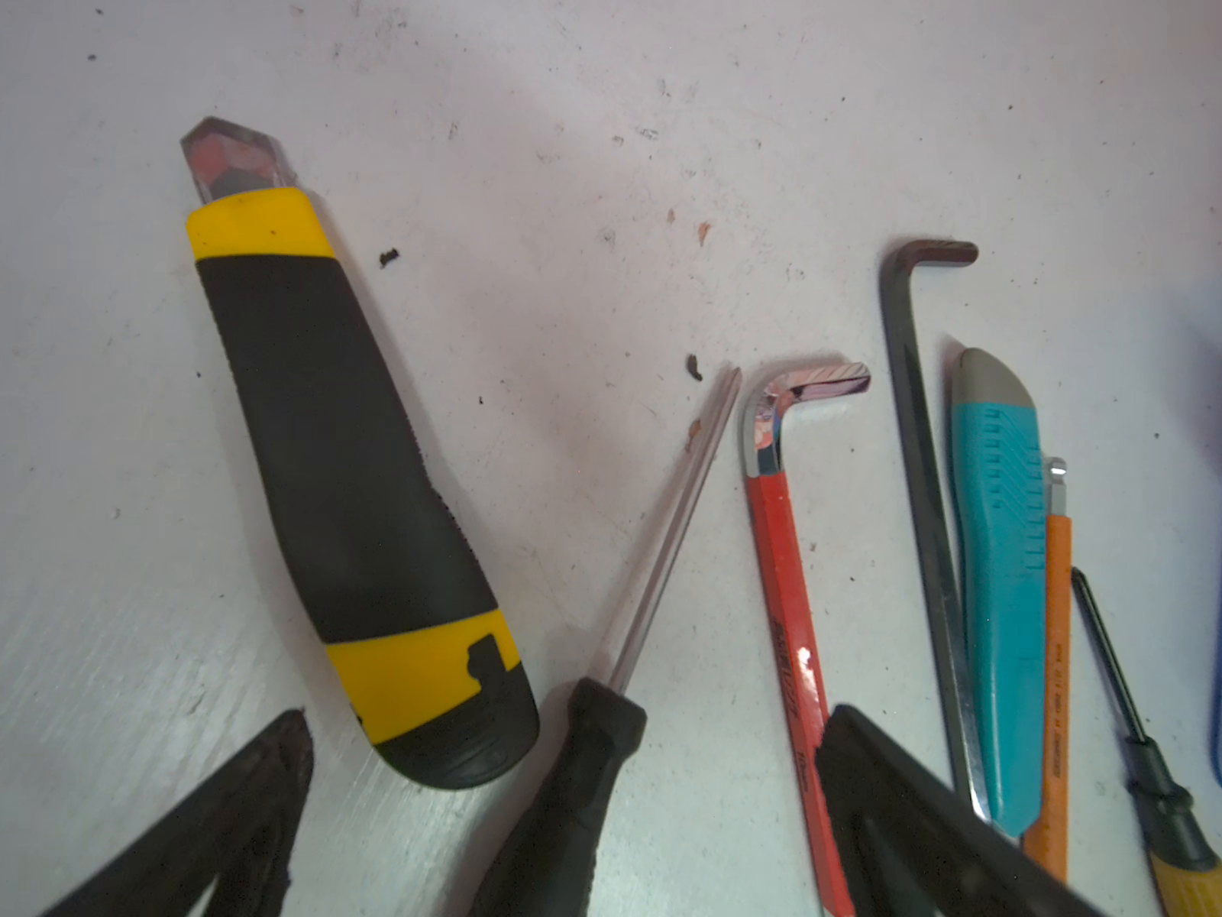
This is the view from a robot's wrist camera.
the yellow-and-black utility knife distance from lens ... 4.6 inches.
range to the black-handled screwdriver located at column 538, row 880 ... 4.6 inches.
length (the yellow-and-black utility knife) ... 6.3 inches.
